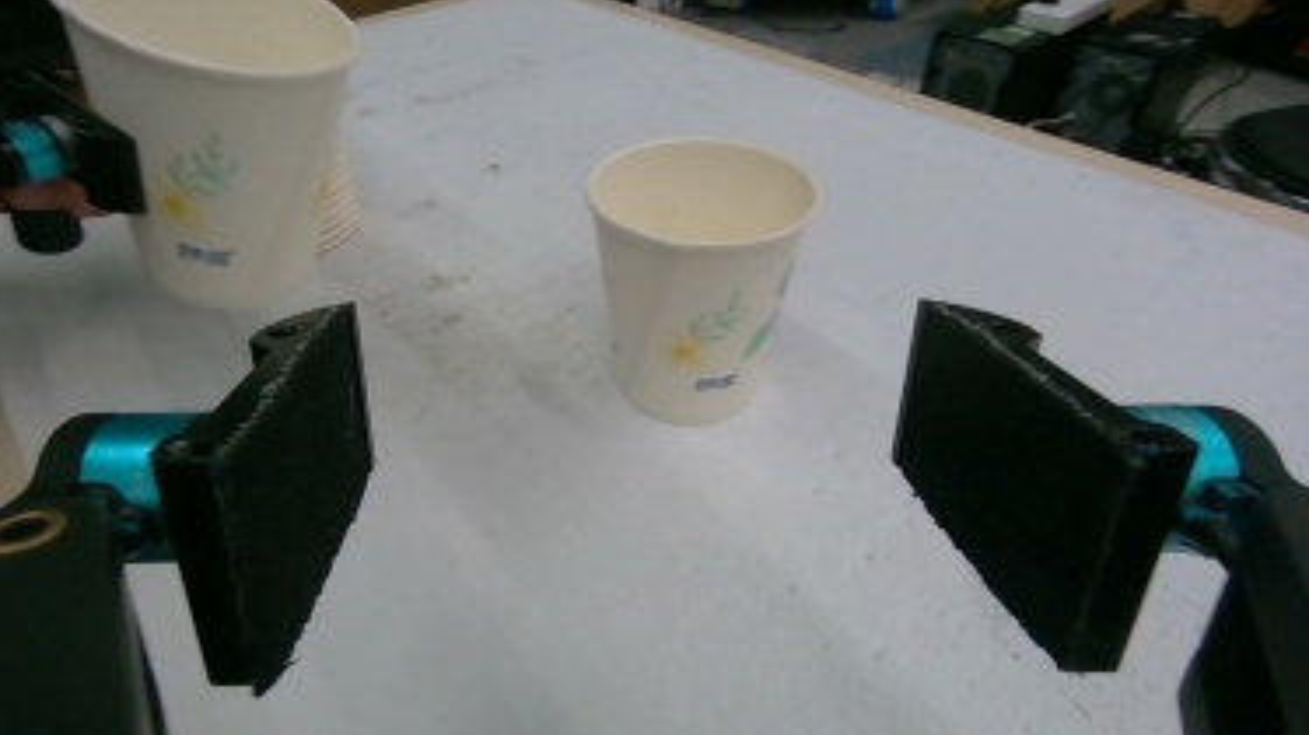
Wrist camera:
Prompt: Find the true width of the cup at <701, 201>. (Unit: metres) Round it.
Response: 0.06 meters

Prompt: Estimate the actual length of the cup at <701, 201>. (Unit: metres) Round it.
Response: 0.10 meters

